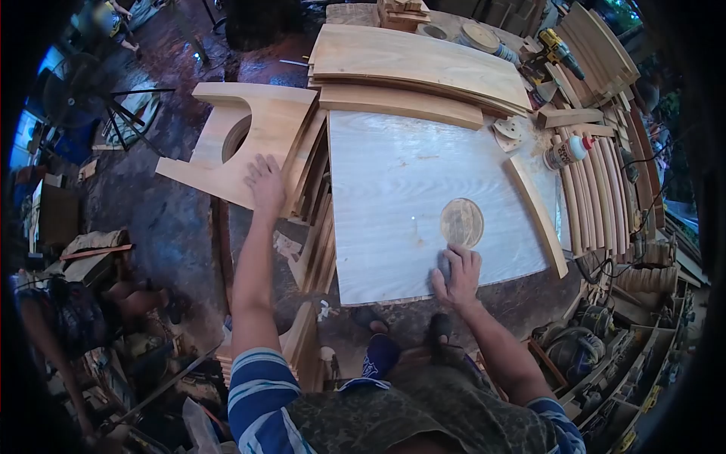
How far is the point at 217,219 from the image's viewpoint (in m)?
1.359

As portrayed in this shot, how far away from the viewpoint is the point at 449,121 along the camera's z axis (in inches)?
19.85

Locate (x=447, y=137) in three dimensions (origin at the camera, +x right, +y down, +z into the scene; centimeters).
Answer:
(20.7, -21.0, 52.0)

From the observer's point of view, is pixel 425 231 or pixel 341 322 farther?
pixel 341 322

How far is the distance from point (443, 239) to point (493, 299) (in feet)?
3.715

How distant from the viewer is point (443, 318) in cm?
114.0

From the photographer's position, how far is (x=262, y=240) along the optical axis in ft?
1.378

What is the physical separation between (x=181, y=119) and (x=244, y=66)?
706 millimetres

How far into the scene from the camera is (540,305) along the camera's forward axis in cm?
134.2

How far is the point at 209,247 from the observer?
1224mm

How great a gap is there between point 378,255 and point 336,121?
12.50 inches

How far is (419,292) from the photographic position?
47.4cm

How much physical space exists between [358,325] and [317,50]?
123.1 cm

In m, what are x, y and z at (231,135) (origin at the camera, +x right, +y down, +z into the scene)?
(-0.491, -0.326, 0.725)

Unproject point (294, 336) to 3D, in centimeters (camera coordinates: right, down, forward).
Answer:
(-29.6, 49.4, 89.6)

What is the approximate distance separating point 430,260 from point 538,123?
22.96 inches

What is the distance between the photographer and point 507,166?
52.7 centimetres

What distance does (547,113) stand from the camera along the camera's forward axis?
510mm

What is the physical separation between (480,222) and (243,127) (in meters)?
0.857
